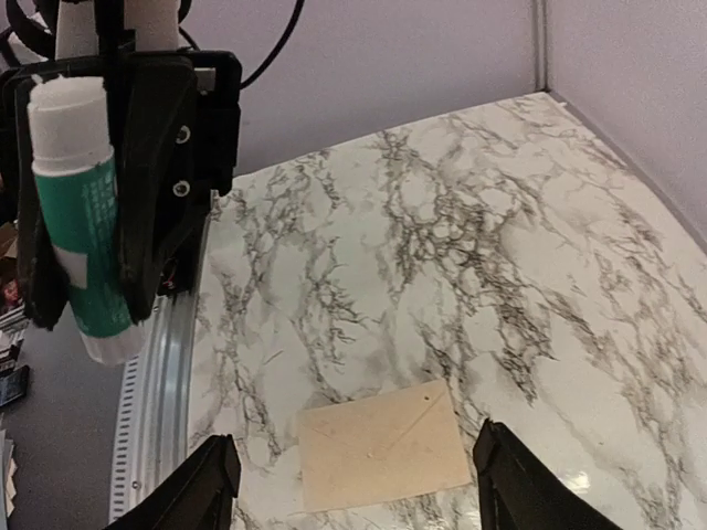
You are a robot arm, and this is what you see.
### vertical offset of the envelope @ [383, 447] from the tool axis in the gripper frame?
The gripper should go 22.3 centimetres down.

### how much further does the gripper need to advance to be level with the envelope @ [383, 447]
16.6 centimetres forward.

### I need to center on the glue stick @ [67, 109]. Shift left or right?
Hmm, left.

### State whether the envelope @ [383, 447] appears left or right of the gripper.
From what I can see, right.

